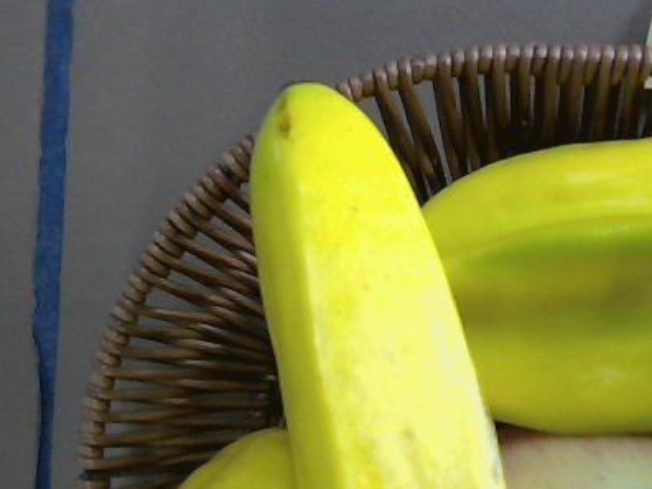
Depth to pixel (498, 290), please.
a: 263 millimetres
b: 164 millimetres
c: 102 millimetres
b
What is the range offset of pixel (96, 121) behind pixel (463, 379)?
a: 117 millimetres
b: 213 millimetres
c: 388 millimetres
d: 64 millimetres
a
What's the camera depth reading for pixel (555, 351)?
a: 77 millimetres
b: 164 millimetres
b
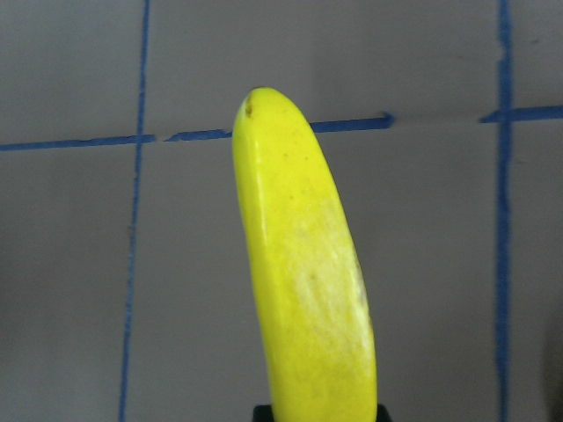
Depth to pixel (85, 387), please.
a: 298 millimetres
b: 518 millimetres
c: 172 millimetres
b
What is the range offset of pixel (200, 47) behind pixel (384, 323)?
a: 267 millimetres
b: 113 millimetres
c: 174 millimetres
b
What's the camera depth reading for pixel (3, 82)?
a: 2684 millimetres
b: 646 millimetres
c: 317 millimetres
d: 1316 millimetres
b
